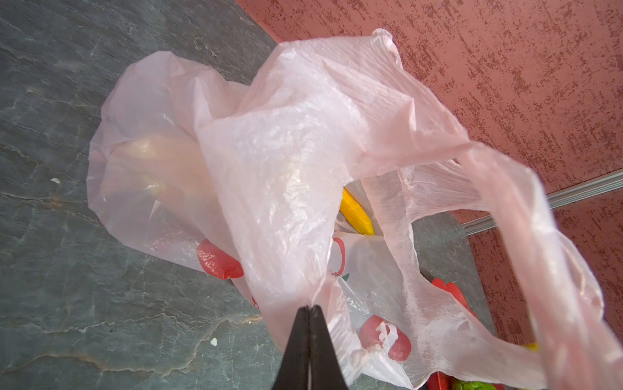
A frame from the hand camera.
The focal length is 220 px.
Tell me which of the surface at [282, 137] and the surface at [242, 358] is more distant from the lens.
The surface at [242, 358].
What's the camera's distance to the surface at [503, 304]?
Roughly 70.7 cm.
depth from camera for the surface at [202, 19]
Roughly 38.9 cm.
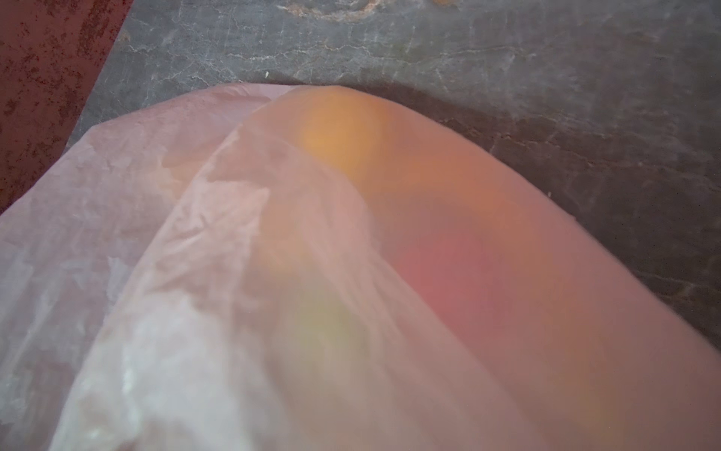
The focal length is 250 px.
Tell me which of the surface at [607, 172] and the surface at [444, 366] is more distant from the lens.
The surface at [607, 172].
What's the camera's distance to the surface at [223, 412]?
Roughly 12.8 cm.
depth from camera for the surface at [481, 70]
Roughly 19.6 cm.
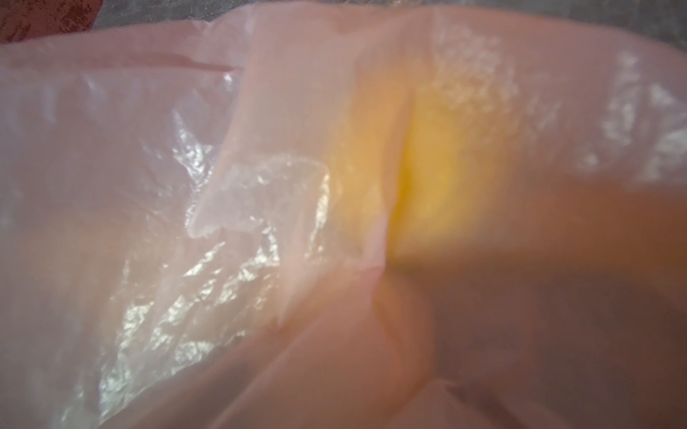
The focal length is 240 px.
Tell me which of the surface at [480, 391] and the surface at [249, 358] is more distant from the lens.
The surface at [249, 358].
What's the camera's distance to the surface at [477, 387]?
Roughly 9.0 cm.
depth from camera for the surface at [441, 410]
Roughly 8.1 cm.
